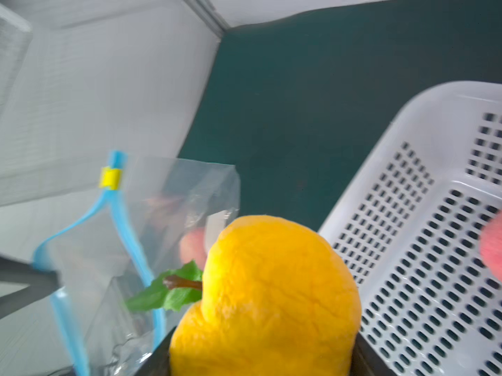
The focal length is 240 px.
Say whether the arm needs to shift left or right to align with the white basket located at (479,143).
right
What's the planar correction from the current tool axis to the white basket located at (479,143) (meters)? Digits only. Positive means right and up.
[0.194, 0.042]
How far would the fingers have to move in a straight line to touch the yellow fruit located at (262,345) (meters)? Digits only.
0.029
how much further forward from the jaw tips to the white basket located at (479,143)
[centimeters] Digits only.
14.7
